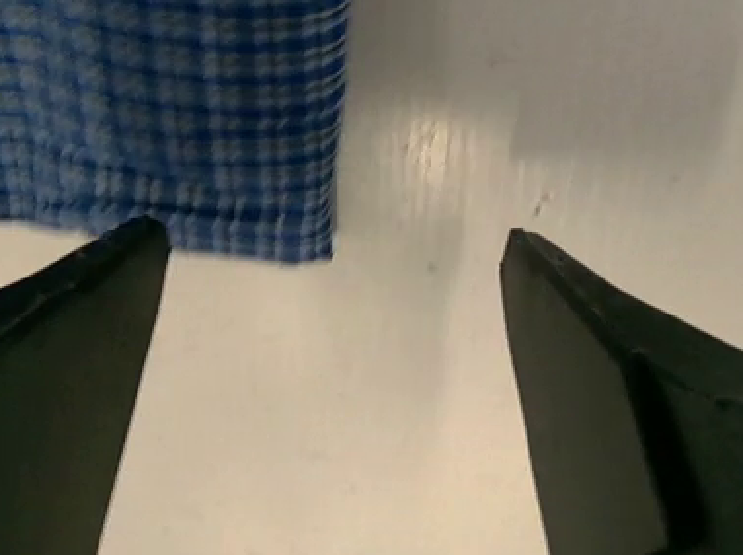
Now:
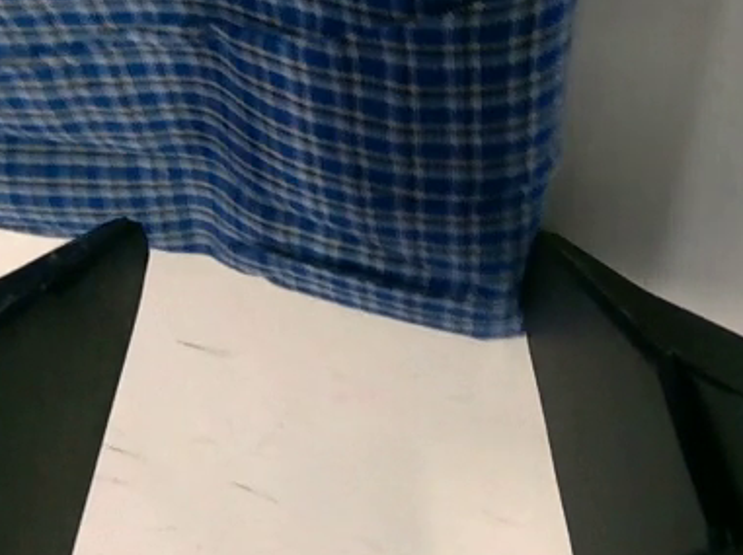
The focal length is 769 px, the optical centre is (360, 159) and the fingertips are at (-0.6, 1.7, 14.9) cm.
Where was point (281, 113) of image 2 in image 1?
[103, 63]
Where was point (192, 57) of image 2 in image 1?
[13, 14]
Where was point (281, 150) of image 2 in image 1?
[102, 99]
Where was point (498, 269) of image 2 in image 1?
[303, 190]
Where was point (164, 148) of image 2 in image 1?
out of view
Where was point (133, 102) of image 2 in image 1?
out of view
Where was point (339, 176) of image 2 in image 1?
[158, 116]
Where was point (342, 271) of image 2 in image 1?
[162, 210]
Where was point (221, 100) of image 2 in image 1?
[41, 55]
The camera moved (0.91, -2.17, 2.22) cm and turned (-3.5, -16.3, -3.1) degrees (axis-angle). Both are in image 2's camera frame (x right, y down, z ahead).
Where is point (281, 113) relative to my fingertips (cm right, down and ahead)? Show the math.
In image 1: (103, 63)
Lens distortion: small
Without the rotation = (103, 63) rotated by (3.5, 16.3, 3.1) degrees = (336, 13)
Shift in y = 13 - 113 = -100 px
Pixels from centre = 13 - 159 = -146 px
Depth = (focal length * move down - pixels from centre * move ahead) / shift = (769 * (-2.17) - (-146) * 2.22) / (-100) = (-1668.73 - (-324.12)) / (-100) = -1344.61 / (-100) = 13.4 cm
Right of the camera = (x - centre x) * depth / focal length = (281 - 360) * 13.4 / 769 = -1.4 cm
Down from the camera = (y - centre y) * depth / focal length = (113 - 159) * 13.4 / 769 = -0.8 cm
From the fingertips = (right, down, depth) - fingertips = (-1.4, -0.8, 13.4) - (-0.6, 1.7, 14.9) = (-0.8, -2.5, -1.5) cm
Between the fingers? no
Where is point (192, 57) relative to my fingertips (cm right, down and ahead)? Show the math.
In image 1: (13, 14)
Lens distortion: small
Without the rotation = (13, 14) rotated by (3.5, 16.3, 3.1) degrees = (258, -34)
Shift in y = -34 - 57 = -91 px
Pixels from centre = -34 - 159 = -193 px
Depth = (focal length * move down - pixels from centre * move ahead) / shift = (769 * (-2.17) - (-193) * 2.22) / (-91) = (-1668.73 - (-428.46)) / (-91) = -1240.27 / (-91) = 13.6 cm
Right of the camera = (x - centre x) * depth / focal length = (192 - 360) * 13.6 / 769 = -3.0 cm
Down from the camera = (y - centre y) * depth / focal length = (57 - 159) * 13.6 / 769 = -1.8 cm
From the fingertips = (right, down, depth) - fingertips = (-3.0, -1.8, 13.6) - (-0.6, 1.7, 14.9) = (-2.4, -3.5, -1.3) cm
Between the fingers? no
